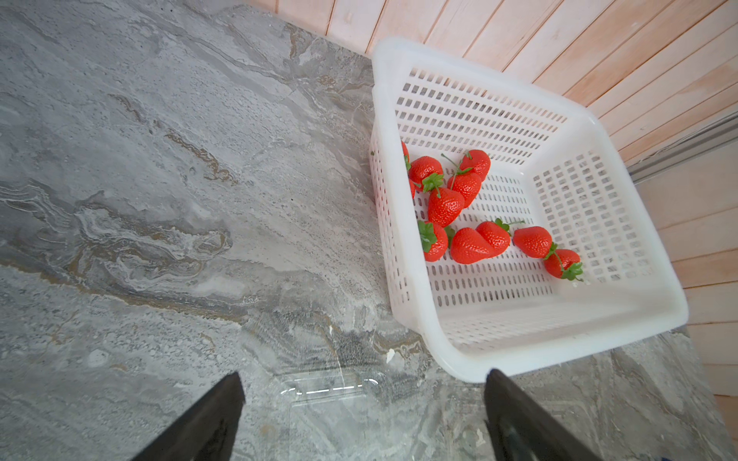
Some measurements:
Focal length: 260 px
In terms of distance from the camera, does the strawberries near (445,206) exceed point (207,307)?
yes
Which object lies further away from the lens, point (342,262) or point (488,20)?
point (488,20)
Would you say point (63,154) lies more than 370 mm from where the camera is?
no
